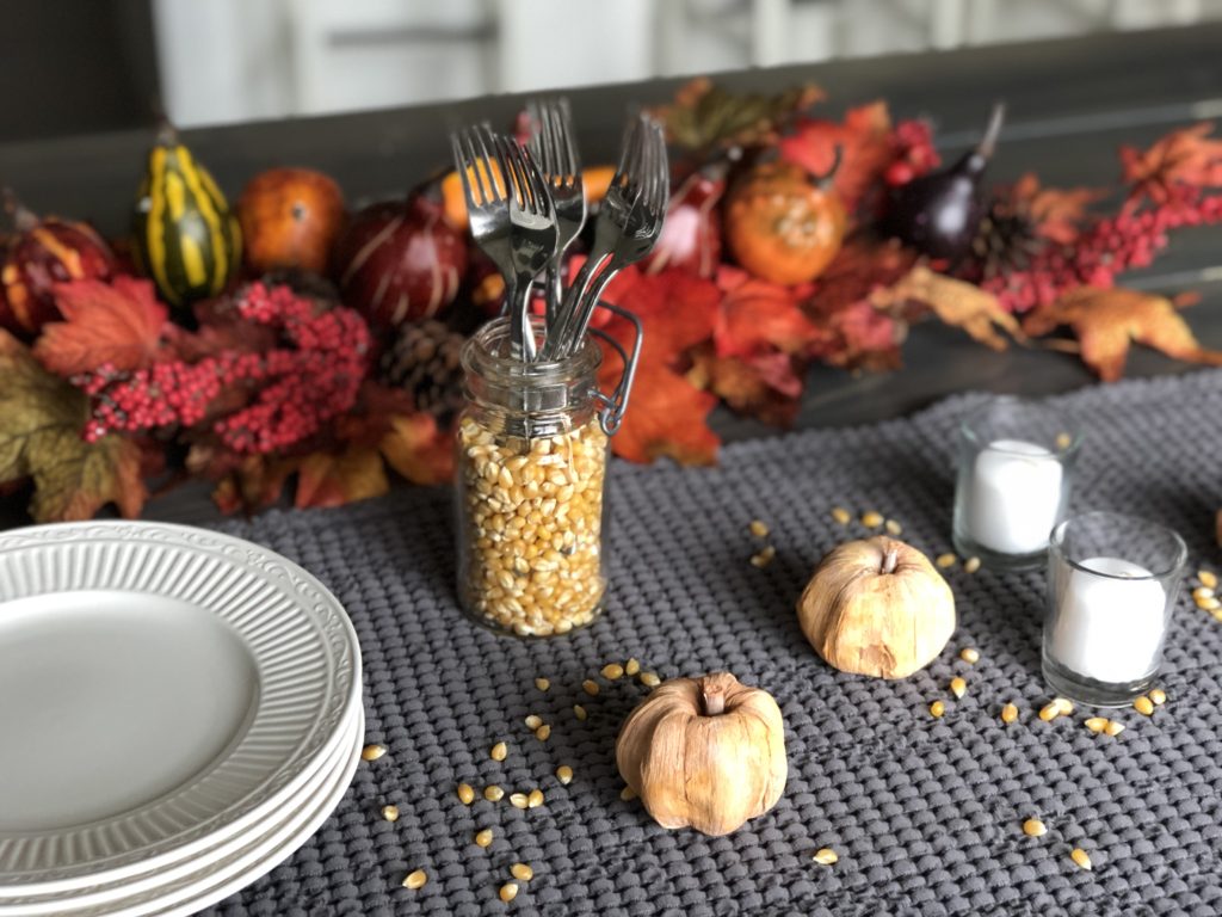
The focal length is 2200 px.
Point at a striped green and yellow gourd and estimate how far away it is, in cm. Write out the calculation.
Location: (184, 225)
Opposite edges: (162, 128), (199, 299)
Apparent span = sqrt((199 - 162)**2 + (299 - 128)**2) = 175 px
Actual span ~ 8.6 cm
Distance = focal length * actual span / apparent span = 2200 * 8.6 / 175 = 108.1 cm
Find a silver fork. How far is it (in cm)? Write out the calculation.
Location: (617, 231)
Opposite edges: (559, 357), (661, 130)
Apparent span = sqrt((661 - 559)**2 + (357 - 130)**2) = 249 px
Actual span ~ 10.1 cm
Distance = focal length * actual span / apparent span = 2200 * 10.1 / 249 = 89.2 cm
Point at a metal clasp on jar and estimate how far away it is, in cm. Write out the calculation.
Location: (625, 379)
Opposite edges: (611, 436), (624, 309)
Apparent span = sqrt((624 - 611)**2 + (436 - 309)**2) = 128 px
Actual span ~ 5.3 cm
Distance = focal length * actual span / apparent span = 2200 * 5.3 / 128 = 91.1 cm
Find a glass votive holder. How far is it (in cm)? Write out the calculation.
Location: (1110, 605)
Opposite edges: (1090, 703), (1124, 517)
Apparent span = sqrt((1124 - 1090)**2 + (703 - 517)**2) = 189 px
Actual span ~ 7.7 cm
Distance = focal length * actual span / apparent span = 2200 * 7.7 / 189 = 89.6 cm
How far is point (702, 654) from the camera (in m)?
0.930
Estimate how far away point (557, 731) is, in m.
0.886
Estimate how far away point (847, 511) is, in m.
1.030
